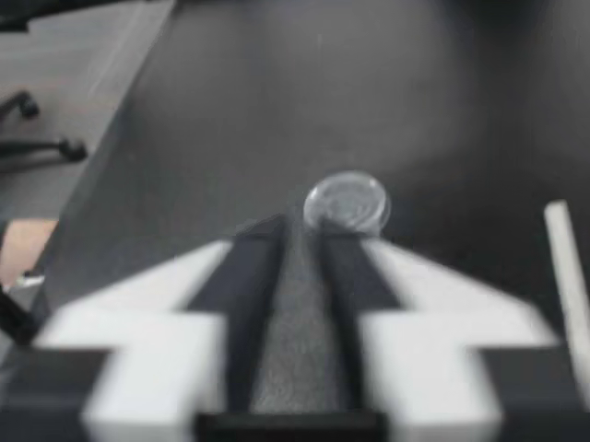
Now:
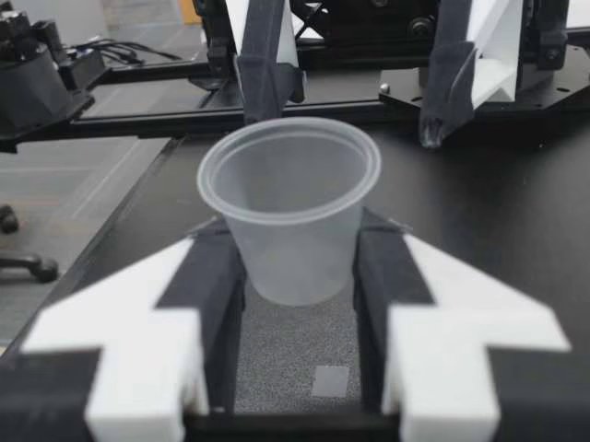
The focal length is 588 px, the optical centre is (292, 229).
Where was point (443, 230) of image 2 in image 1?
[453, 63]
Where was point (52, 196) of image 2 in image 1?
[65, 76]
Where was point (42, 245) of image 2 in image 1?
[66, 126]
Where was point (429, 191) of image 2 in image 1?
[438, 25]
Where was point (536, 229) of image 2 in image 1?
[545, 52]
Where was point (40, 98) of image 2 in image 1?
out of view
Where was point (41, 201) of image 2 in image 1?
[56, 82]
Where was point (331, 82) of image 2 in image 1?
out of view
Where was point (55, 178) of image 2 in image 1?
[65, 56]
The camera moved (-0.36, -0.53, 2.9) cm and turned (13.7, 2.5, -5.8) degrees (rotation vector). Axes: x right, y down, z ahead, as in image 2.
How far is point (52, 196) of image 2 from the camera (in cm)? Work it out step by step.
In image 1: (65, 76)
Lens distortion: small
Corrected for the turn = (65, 76) rotated by (-13.7, -2.5, 5.8) degrees = (53, 196)
Disparity in x = 53 - 52 = 1 px, too small to triangulate
Depth by eye ≈ 225.8 cm
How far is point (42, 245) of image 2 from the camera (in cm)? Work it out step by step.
In image 1: (66, 126)
Lens distortion: small
Corrected for the turn = (66, 126) rotated by (-13.7, -2.5, 5.8) degrees = (45, 243)
Disparity in x = 45 - 42 = 3 px, too small to triangulate
Depth by eye ≈ 194.5 cm
